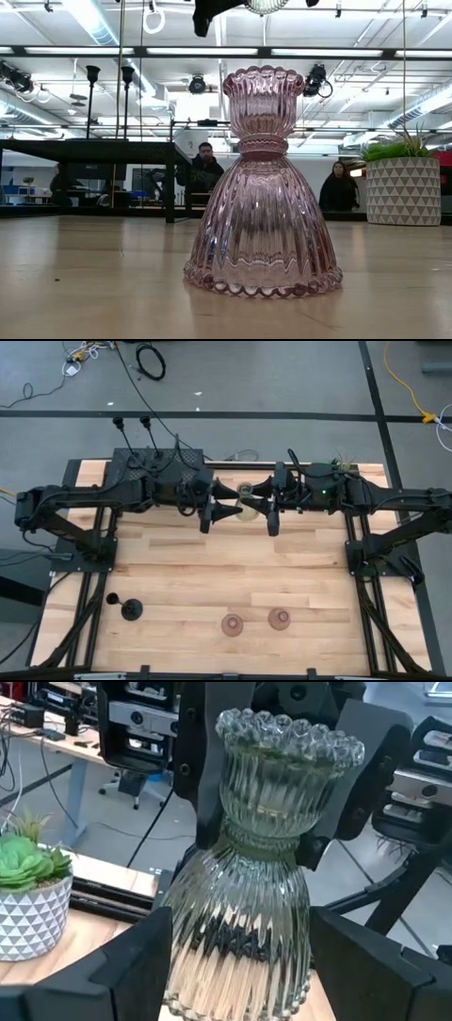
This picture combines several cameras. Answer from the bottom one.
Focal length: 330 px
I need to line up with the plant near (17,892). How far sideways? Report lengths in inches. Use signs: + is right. -10.1
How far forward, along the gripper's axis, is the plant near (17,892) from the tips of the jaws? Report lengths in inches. 10.8
